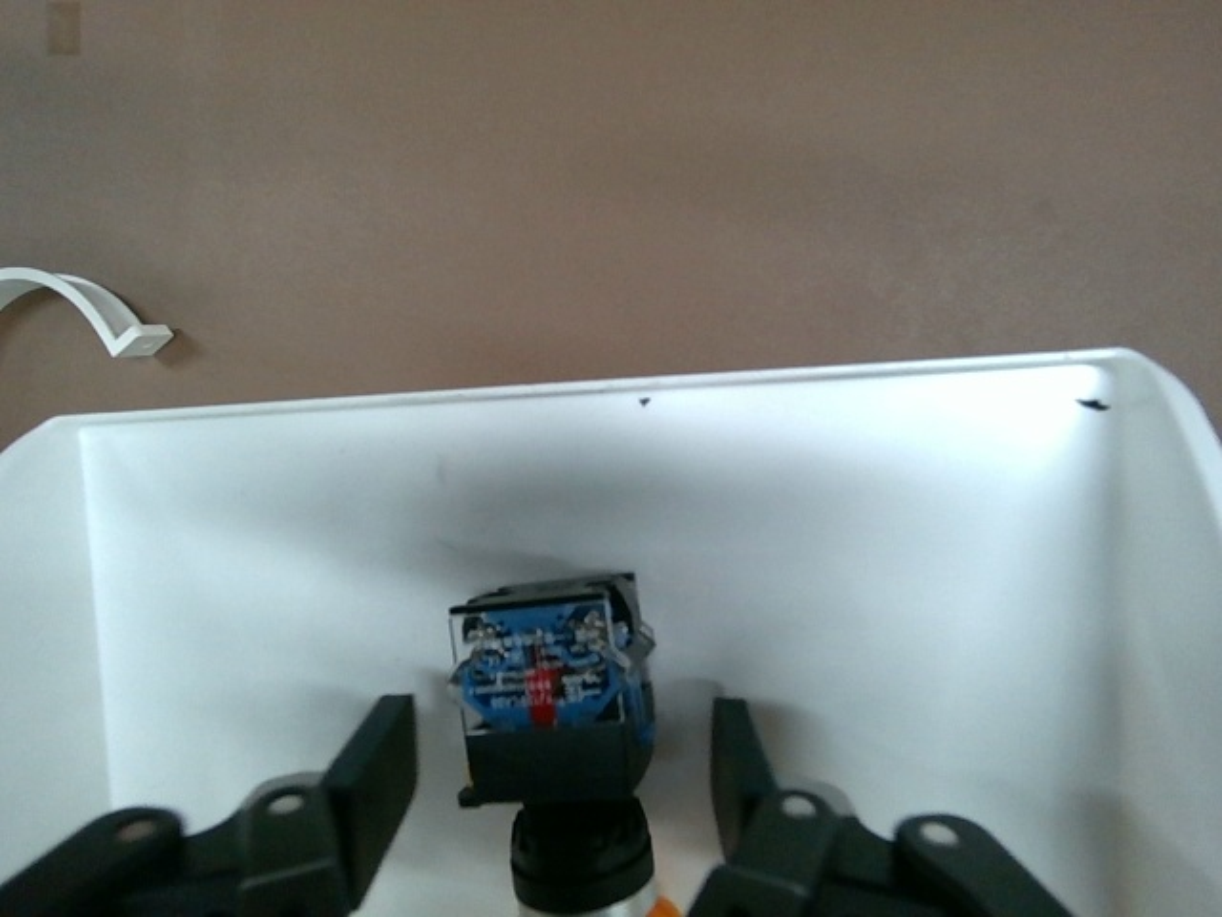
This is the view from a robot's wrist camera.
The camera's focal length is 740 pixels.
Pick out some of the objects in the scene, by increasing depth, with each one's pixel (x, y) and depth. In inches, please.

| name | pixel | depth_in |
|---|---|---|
| white plastic bin | [988, 591] | 6.1 |
| white curved plastic piece | [123, 335] | 16.3 |

